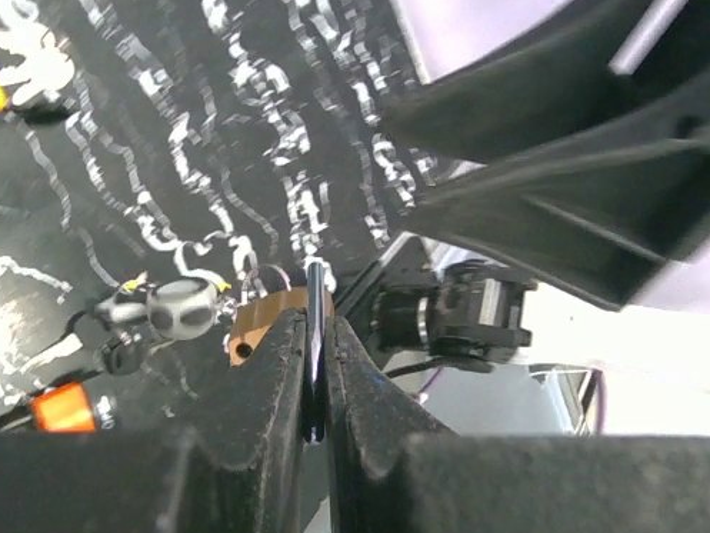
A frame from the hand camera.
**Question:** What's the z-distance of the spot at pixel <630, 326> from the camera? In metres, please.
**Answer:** roughly 0.490 m

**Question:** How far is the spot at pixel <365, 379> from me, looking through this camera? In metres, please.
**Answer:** roughly 0.098 m

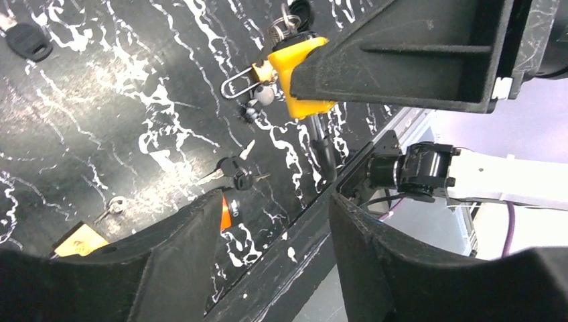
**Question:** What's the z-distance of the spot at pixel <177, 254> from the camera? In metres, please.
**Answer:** roughly 0.082 m

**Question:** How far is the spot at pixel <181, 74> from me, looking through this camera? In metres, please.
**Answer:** roughly 0.326 m

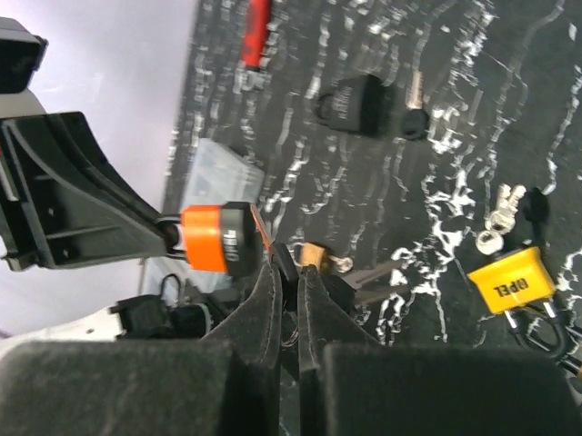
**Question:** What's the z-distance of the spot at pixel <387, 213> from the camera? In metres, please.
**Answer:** roughly 0.387 m

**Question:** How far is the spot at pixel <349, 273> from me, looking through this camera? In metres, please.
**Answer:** roughly 0.424 m

